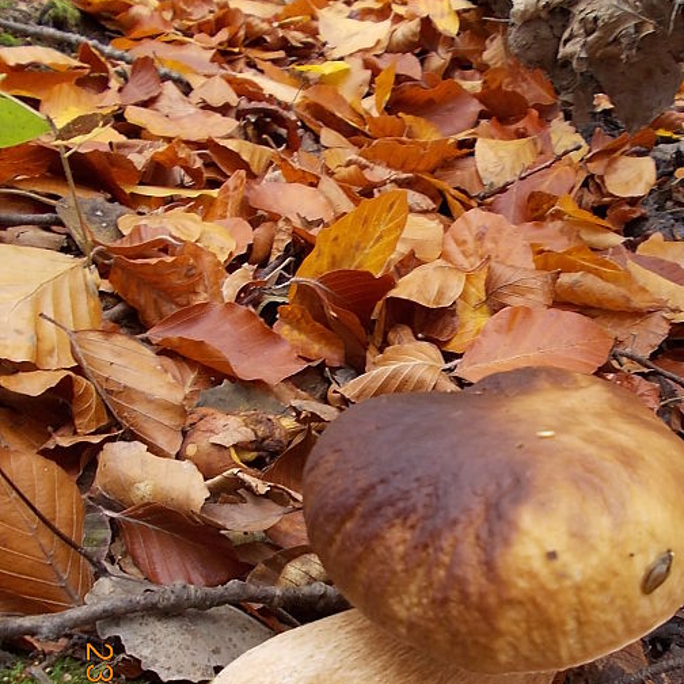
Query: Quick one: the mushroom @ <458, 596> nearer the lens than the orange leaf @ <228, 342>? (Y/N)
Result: Y
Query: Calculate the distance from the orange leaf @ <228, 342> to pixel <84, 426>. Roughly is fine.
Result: Approximately 0.06 meters
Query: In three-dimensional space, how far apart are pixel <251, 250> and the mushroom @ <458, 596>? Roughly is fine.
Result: Approximately 0.26 meters
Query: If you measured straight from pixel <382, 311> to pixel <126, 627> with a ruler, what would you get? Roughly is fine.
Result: Approximately 0.17 meters
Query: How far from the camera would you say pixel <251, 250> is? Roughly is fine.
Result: Approximately 0.50 meters
